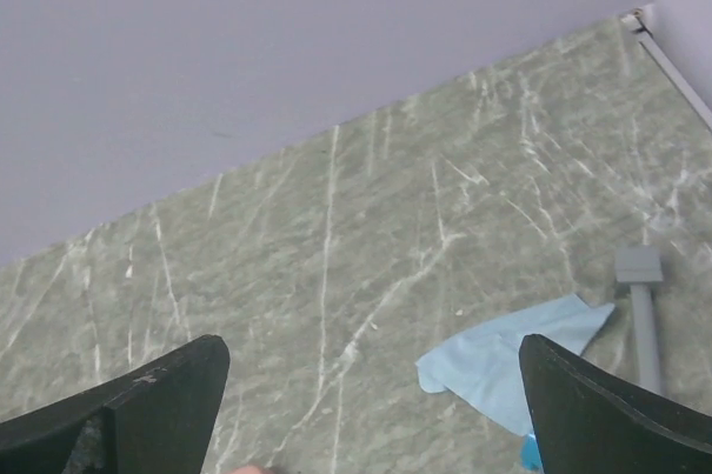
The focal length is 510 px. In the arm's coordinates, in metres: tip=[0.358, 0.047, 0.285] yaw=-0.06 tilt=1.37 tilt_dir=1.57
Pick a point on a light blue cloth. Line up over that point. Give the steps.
Light blue cloth: pixel (471, 367)
Going straight down, the gripper lands at: (490, 469)
Gap right in the image ≈ -0.007 m
Gap up in the image ≈ 0.078 m
Image right, in the arm's axes = (cos(yaw), sin(yaw)) = (cos(-0.06), sin(-0.06)) = (0.998, -0.060)
Image up, in the arm's axes = (-sin(yaw), cos(yaw)) = (0.060, 0.998)
Move = gap right × image right + gap up × image up = -0.007 × (0.998, -0.060) + 0.078 × (0.060, 0.998) = (-0.002, 0.078) m
New position = tip + move = (0.358, 0.047) + (-0.002, 0.078) = (0.356, 0.125) m
Distance to move = √((-0.002)² + 0.078²) = 0.078 m
Lined up before moving (within 0.02 m)? 0.078 ≥ 0.02, so no
